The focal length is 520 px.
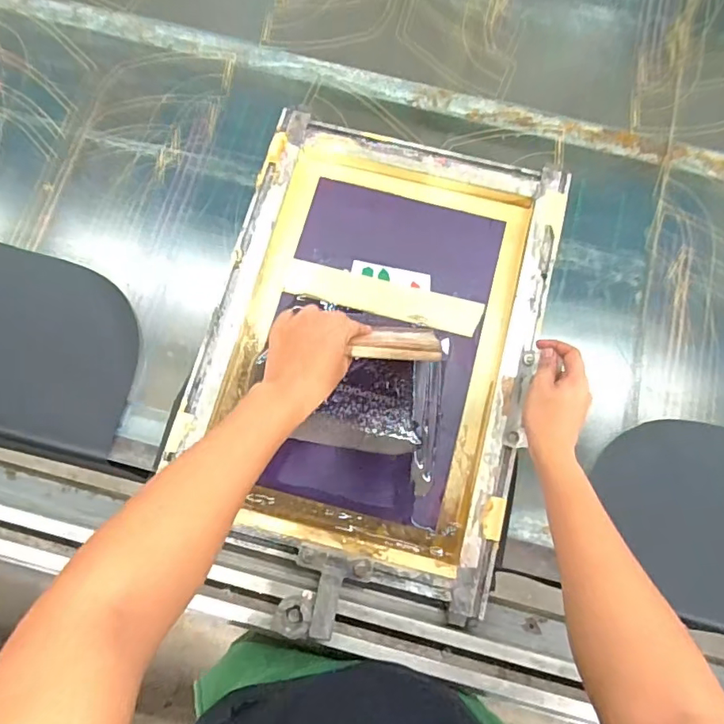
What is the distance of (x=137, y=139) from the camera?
0.71m

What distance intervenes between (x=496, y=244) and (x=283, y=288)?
0.28m

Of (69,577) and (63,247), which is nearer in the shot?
(69,577)

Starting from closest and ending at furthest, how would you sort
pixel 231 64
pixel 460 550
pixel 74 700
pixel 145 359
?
pixel 74 700 → pixel 460 550 → pixel 145 359 → pixel 231 64

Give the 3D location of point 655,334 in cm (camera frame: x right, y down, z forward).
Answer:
(37.8, -3.5, 66.9)

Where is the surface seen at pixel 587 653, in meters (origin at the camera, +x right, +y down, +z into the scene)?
(0.171, 0.221, 0.393)

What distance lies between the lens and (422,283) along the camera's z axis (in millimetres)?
675

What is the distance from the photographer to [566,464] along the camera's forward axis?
0.51 meters

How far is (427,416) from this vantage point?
2.102 ft

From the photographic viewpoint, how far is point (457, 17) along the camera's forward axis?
0.75m

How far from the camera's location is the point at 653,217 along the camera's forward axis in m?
0.69

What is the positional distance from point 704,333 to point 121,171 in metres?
0.80

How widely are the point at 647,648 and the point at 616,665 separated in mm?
25

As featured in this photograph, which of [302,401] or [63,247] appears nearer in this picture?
[302,401]

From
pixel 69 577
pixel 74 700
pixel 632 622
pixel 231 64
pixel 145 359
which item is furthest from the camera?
pixel 231 64

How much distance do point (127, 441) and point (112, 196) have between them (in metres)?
0.33

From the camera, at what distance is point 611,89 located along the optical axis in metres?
0.75

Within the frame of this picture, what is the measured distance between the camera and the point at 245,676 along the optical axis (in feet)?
1.69

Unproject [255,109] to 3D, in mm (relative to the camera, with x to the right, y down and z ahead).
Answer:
(-149, -352, 724)

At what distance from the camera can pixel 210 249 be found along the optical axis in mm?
697

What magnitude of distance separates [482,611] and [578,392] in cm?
26.2

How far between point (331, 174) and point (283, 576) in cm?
49.9

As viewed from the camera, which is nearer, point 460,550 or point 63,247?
point 460,550
